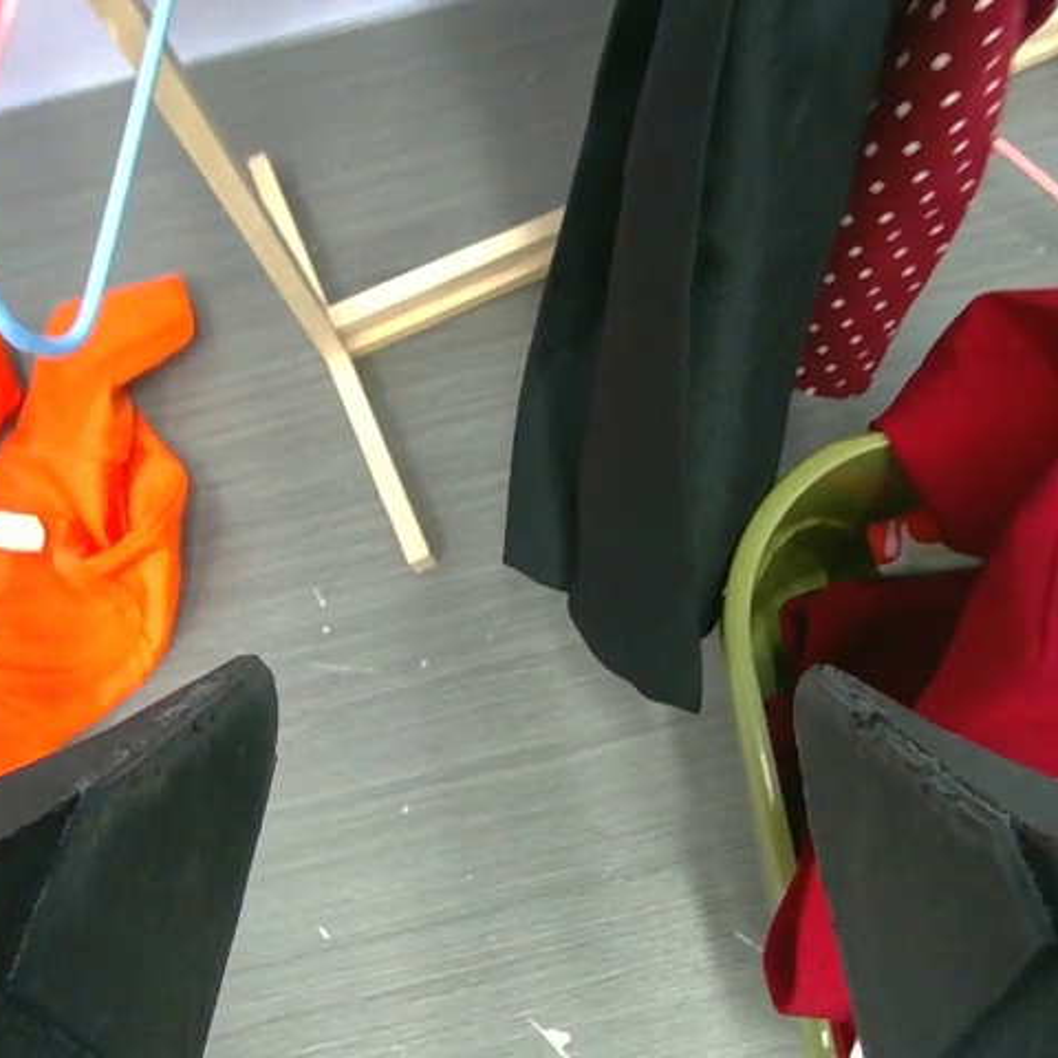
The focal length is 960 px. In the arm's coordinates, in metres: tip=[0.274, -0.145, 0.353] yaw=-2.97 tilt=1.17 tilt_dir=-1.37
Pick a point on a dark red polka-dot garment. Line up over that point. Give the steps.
Dark red polka-dot garment: at (922, 159)
Where the gripper would land: (578, 774)
Offset right in the picture: about 0.102 m
Offset up in the picture: about 0.151 m
Picture right, in the arm's axes = (cos(yaw), sin(yaw)) = (cos(-2.97), sin(-2.97)) = (-0.985, -0.171)
Picture up, in the arm's axes = (-sin(yaw), cos(yaw)) = (0.171, -0.985)
Move = offset right * picture right + offset up * picture up = 0.102 * (-0.985, -0.171) + 0.151 * (0.171, -0.985) = (-0.075, -0.166) m
Target = tip + move = (0.274, -0.145) + (-0.075, -0.166) = (0.199, -0.311) m
Distance to move = sqrt((-0.075)^2 + (-0.166)^2) = 0.182 m
Already lined up (within 0.02 m)? 0.182 >= 0.02, so no
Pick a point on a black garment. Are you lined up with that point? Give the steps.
Black garment: at (732, 87)
Where the gripper would land: (578, 774)
Offset right in the picture: about 0.035 m
Offset up in the picture: about 0.098 m
Picture right, in the arm's axes = (cos(yaw), sin(yaw)) = (cos(-2.97), sin(-2.97)) = (-0.985, -0.171)
Picture up, in the arm's axes = (-sin(yaw), cos(yaw)) = (0.171, -0.985)
Move = offset right * picture right + offset up * picture up = 0.035 * (-0.985, -0.171) + 0.098 * (0.171, -0.985) = (-0.018, -0.103) m
Target = tip + move = (0.274, -0.145) + (-0.018, -0.103) = (0.256, -0.248) m
Distance to move = sqrt((-0.018)^2 + (-0.103)^2) = 0.105 m
Lined up (within 0.02 m)? 0.105 >= 0.02, so no
